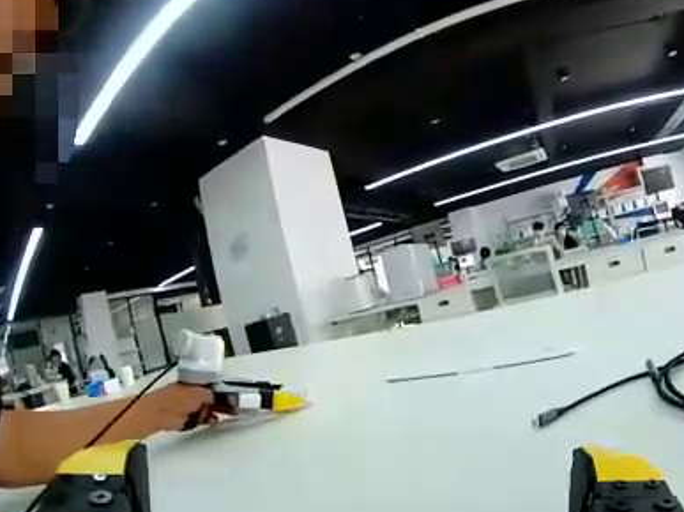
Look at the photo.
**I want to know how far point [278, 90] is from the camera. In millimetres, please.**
3006 millimetres

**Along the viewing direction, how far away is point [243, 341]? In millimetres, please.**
3401 millimetres

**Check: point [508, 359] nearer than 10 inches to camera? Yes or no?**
no

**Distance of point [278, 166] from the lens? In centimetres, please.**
331.6 centimetres

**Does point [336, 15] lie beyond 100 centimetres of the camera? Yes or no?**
yes

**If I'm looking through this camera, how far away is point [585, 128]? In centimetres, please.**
466.5 centimetres

